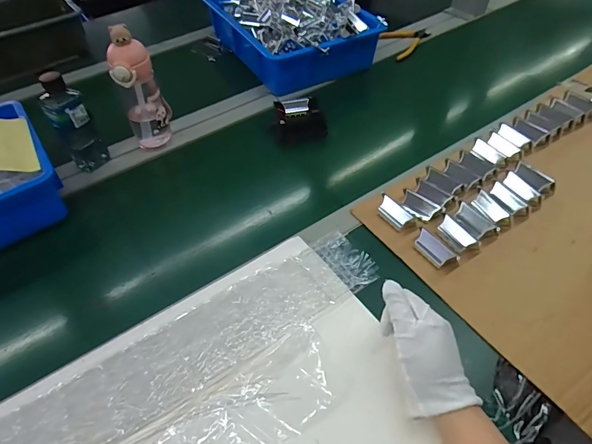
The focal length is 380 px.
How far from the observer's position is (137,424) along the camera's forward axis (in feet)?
1.290

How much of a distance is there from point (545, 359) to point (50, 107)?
775mm

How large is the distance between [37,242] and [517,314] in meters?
0.718

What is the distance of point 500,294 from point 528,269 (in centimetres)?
5.7

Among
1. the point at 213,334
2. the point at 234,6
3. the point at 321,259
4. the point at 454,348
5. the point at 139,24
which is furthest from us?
the point at 139,24

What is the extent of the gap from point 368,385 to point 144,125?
1.918 feet

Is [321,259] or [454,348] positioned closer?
[454,348]

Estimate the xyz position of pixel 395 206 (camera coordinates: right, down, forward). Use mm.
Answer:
(145, -22, 574)

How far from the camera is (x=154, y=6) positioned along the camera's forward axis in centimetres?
155.2

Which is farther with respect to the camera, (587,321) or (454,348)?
(587,321)

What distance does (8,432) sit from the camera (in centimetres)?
37.8

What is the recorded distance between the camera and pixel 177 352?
43.2 centimetres

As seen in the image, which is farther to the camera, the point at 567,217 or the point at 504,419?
the point at 567,217

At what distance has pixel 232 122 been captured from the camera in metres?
0.754

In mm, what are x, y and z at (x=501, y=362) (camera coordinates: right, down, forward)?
(227, 157, 445)

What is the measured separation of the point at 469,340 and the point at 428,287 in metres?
0.075

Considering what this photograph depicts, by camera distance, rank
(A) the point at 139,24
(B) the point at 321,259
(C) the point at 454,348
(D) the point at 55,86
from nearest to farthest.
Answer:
(C) the point at 454,348, (B) the point at 321,259, (D) the point at 55,86, (A) the point at 139,24

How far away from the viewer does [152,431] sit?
0.392 meters

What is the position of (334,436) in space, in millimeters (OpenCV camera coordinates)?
(38, 222, 395)

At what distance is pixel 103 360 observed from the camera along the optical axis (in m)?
0.432

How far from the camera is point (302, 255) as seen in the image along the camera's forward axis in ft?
1.712

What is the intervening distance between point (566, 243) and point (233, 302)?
45.3 centimetres

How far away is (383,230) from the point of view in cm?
55.9
